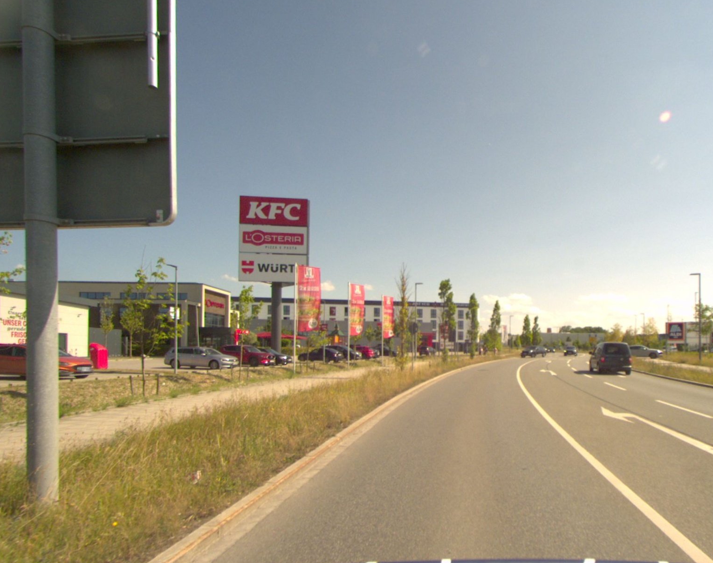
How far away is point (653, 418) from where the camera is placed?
26.4ft

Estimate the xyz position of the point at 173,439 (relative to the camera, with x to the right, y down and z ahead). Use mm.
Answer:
(-2764, 2505, 7076)

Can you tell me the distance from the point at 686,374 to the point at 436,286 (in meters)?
16.4

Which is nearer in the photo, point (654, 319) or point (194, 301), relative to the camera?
point (194, 301)

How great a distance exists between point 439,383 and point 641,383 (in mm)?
9117

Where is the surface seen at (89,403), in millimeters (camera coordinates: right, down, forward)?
(-9750, 4769, 17971)

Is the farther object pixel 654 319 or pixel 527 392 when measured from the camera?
pixel 654 319

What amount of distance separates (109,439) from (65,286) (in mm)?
66489

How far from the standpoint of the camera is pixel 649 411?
893 cm

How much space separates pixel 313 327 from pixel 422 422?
60.4 feet

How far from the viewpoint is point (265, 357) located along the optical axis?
110ft

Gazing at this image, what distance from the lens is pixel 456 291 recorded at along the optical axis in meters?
30.9

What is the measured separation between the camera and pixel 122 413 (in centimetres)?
1055

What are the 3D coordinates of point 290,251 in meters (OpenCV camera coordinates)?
(-7.35, -3.39, 56.16)

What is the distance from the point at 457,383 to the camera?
18.2 m

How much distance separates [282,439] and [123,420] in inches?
204

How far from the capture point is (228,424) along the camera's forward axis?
7.87 metres

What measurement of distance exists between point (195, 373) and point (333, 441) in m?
21.4

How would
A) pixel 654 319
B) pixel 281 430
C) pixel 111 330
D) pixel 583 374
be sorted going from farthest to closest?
pixel 654 319, pixel 111 330, pixel 583 374, pixel 281 430

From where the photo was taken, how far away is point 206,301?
6359 centimetres

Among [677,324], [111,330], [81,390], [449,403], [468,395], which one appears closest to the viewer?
[449,403]

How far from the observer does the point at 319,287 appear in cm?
2724
